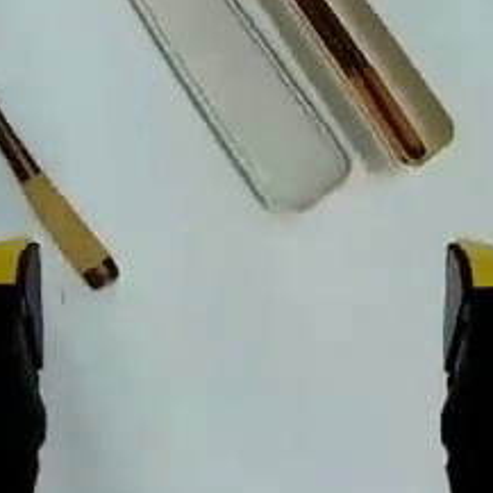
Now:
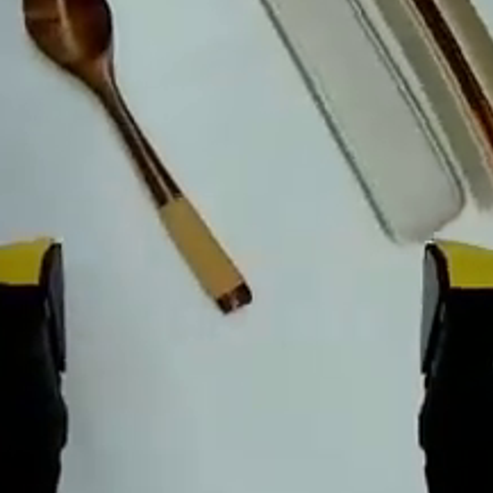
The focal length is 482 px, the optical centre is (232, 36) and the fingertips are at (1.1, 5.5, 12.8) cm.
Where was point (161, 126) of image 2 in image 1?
[23, 113]
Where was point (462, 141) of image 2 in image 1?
[343, 110]
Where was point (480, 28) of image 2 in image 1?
out of view
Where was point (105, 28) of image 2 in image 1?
out of view
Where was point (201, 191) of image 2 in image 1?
[61, 170]
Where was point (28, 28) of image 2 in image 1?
out of view
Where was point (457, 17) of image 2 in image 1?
out of view
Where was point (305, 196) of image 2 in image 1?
[171, 171]
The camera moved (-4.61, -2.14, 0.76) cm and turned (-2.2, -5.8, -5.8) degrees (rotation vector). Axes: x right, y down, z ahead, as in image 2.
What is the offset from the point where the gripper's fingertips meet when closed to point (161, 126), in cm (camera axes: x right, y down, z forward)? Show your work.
In image 1: (23, 113)
Lens distortion: too large to triangulate
Depth ≈ 21.4 cm
Right of the camera = (x − centre x) × depth / focal length = (161 − 232) × 21.4 / 482 = -3.2 cm
Down from the camera = (y − centre y) × depth / focal length = (126 − 36) × 21.4 / 482 = 4.0 cm
From the fingertips = (right, down, depth) − fingertips = (-3.2, 4.0, 21.4) − (1.1, 5.5, 12.8) = (-4.3, -1.5, 8.6) cm
Between the fingers? no
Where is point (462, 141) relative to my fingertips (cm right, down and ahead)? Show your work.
In image 1: (343, 110)
Lens distortion: too large to triangulate
Depth ≈ 24.3 cm
Right of the camera ≈ 12.9 cm
Down from the camera ≈ 5.9 cm
From the fingertips = (right, down, depth) − fingertips = (12.9, 5.9, 24.3) − (1.1, 5.5, 12.8) = (11.8, 0.4, 11.5) cm
Between the fingers? no
